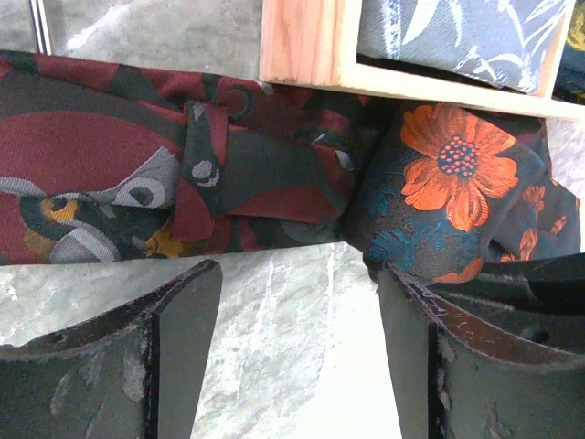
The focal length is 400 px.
Q: Roughly how far is the wooden tray @ (303, 46) from the surface at (301, 271) in the actual scene? Measure in meters.
A: around 0.101 m
Q: What's the distance to the wooden tray @ (303, 46) from the camera position? Measure in meters.
A: around 0.121 m
Q: Is the surface at (426, 294) at less than 0.07 m from the camera?
A: no
Q: Q: distance between the surface at (411, 133) and the surface at (426, 294)? Measure in meters.
A: around 0.079 m
Q: Using depth, how far is the surface at (413, 155) from the surface at (368, 101)? Measure in meters.
A: around 0.033 m
